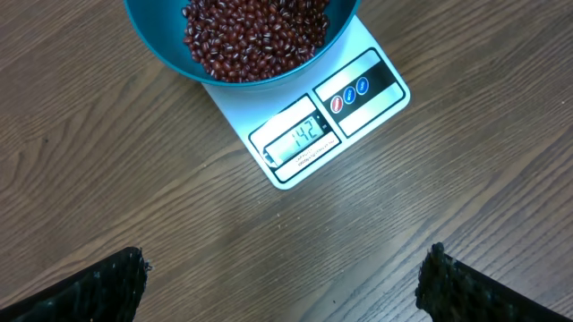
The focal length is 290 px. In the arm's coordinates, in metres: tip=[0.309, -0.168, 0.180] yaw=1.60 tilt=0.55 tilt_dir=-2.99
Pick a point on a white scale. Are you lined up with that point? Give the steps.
White scale: at (299, 121)
Spot straight below the gripper: (300, 213)
Gap right in the image ≈ -0.002 m
Gap up in the image ≈ 0.085 m
Image right, in the arm's axes = (cos(yaw), sin(yaw)) = (cos(1.60), sin(1.60)) = (-0.029, 1.000)
Image up, in the arm's axes = (-sin(yaw), cos(yaw)) = (-1.000, -0.029)
Move = gap right × image right + gap up × image up = -0.002 × (-0.029, 1.000) + 0.085 × (-1.000, -0.029) = (-0.085, -0.004) m
New position = tip + move = (0.309, -0.168) + (-0.085, -0.004) = (0.224, -0.172) m
Length of the move = √((-0.085)² + (-0.004)²) = 0.085 m
Lined up (within 0.02 m)? 0.085 ≥ 0.02, so no
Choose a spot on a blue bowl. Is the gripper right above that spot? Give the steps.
Blue bowl: at (158, 21)
Spot straight below the gripper: (300, 213)
Gap right in the image ≈ -0.110 m
Gap up in the image ≈ 0.152 m
Image right, in the arm's axes = (cos(yaw), sin(yaw)) = (cos(1.60), sin(1.60)) = (-0.029, 1.000)
Image up, in the arm's axes = (-sin(yaw), cos(yaw)) = (-1.000, -0.029)
Move = gap right × image right + gap up × image up = -0.110 × (-0.029, 1.000) + 0.152 × (-1.000, -0.029) = (-0.149, -0.114) m
New position = tip + move = (0.309, -0.168) + (-0.149, -0.114) = (0.160, -0.282) m
Length of the move = √((-0.149)² + (-0.114)²) = 0.188 m
Lined up (within 0.02 m)? 0.188 ≥ 0.02, so no
